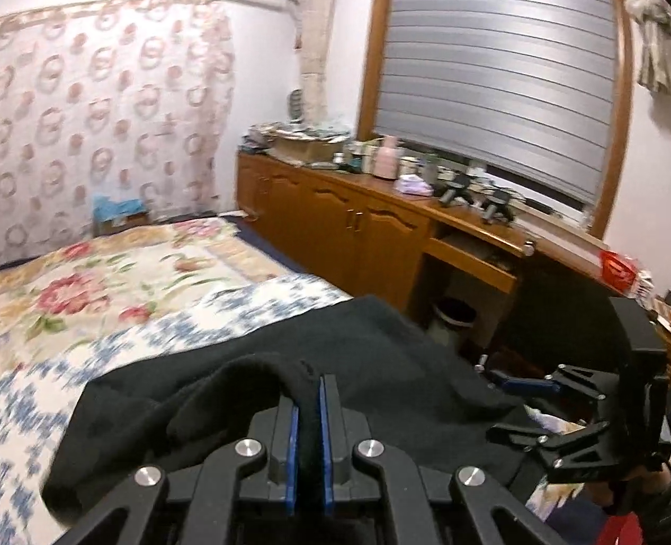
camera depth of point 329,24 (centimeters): 173.6
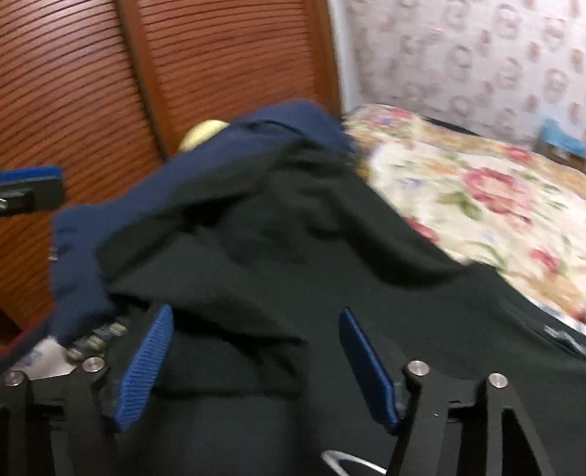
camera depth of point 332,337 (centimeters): 17.9
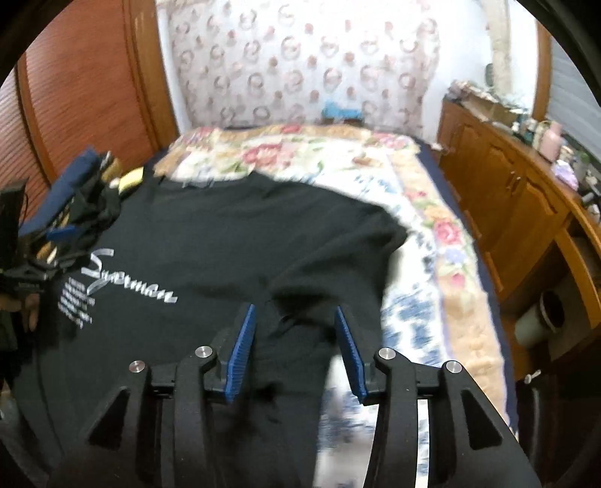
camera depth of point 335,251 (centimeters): 19.8
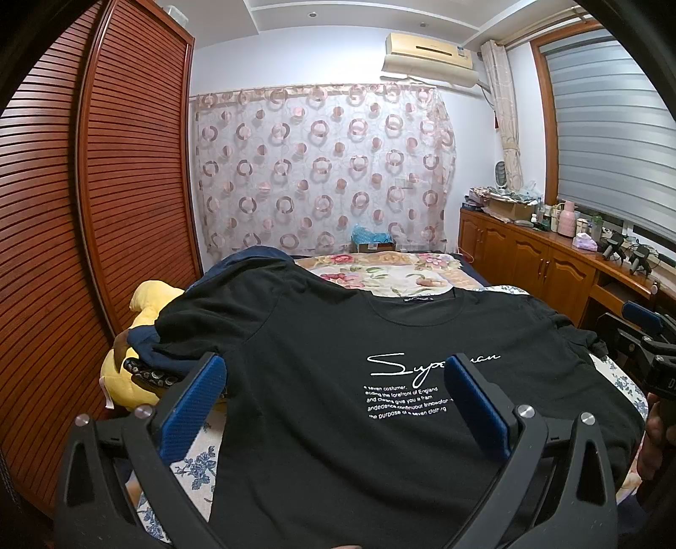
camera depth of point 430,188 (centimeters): 205.6
